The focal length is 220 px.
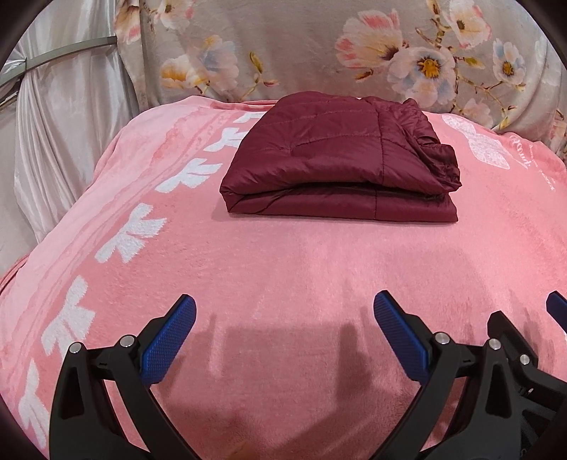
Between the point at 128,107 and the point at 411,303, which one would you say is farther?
the point at 128,107

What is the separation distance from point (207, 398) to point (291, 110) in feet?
1.024

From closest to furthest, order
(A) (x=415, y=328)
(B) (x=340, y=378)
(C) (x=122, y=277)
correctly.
(A) (x=415, y=328) < (B) (x=340, y=378) < (C) (x=122, y=277)

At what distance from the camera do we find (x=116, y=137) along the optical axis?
48.3cm

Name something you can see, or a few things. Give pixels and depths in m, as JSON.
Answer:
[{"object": "pink blanket", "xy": [283, 265], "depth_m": 0.176}, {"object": "dark red quilted jacket", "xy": [340, 155], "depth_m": 0.184}, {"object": "grey floral cloth", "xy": [319, 53], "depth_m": 0.416}]

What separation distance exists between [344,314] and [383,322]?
44 millimetres

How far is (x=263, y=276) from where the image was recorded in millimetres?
170

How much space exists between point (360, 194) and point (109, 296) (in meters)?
0.272

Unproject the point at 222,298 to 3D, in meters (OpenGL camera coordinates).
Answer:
(-0.047, -0.054, -0.158)

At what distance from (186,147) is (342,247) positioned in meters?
0.428

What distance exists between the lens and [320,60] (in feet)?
1.422

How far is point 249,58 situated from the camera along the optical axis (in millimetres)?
464

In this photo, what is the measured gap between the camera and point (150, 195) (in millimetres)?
307

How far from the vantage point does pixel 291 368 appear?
113 millimetres

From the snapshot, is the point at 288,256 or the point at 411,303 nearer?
the point at 411,303

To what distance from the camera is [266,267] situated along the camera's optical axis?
0.177 metres

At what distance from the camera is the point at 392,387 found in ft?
0.302

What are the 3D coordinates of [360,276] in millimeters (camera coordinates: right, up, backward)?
(60, -37, -158)
